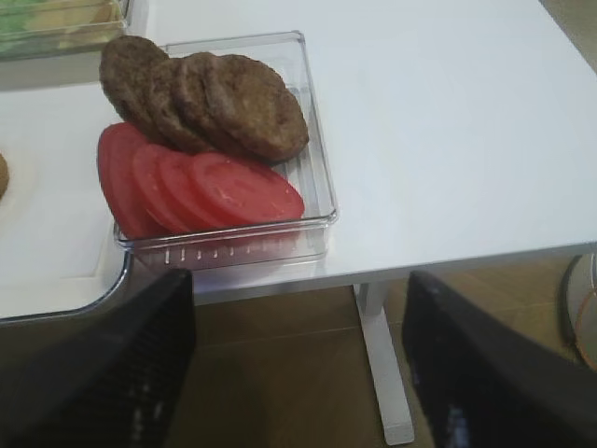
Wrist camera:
Q1. Along the gripper's pointing direction, would the tomato slice seen at (x=243, y=191) lie beyond a 30 cm advance? Yes or no?
A1. No

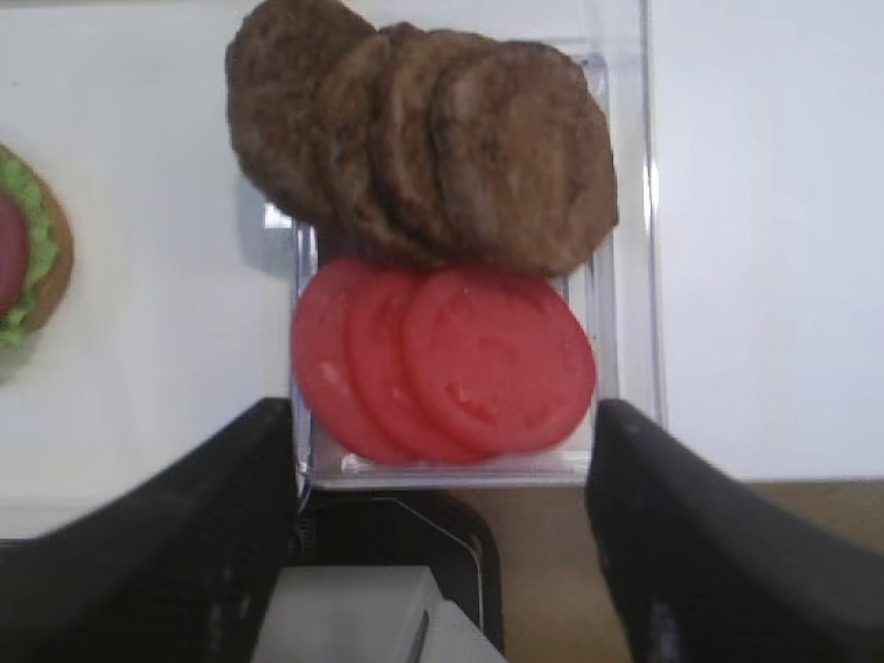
Q2. Along the gripper's pointing direction, would the tomato slice seen at (x=495, y=348) lie beyond a 20 cm advance? Yes or no?
A2. No

